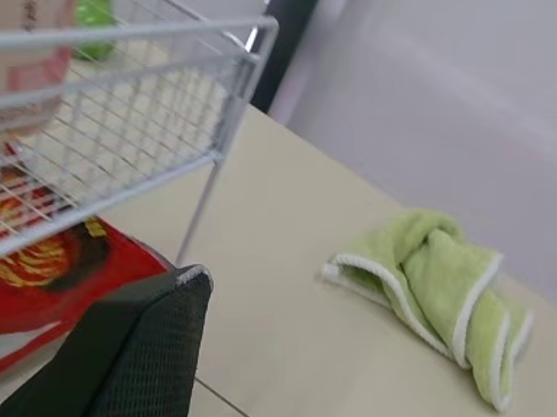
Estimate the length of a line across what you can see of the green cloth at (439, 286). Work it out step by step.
Real size ≈ 16.3 cm
Edge pixels: (369, 232), (520, 348)
Size in the image = sqrt((520 - 369)^2 + (348 - 232)^2) = 190 px
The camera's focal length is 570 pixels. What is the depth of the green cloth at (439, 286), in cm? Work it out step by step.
Distance = focal length * real size / size in the image = 570 * 16.3 / 190 = 48.9 cm
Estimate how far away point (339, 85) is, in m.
0.798
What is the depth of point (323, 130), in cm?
83.1
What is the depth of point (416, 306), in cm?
46.7
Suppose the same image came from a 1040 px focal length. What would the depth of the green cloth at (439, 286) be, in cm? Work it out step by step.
Distance = focal length * real size / size in the image = 1040 * 16.3 / 190 = 89.2 cm
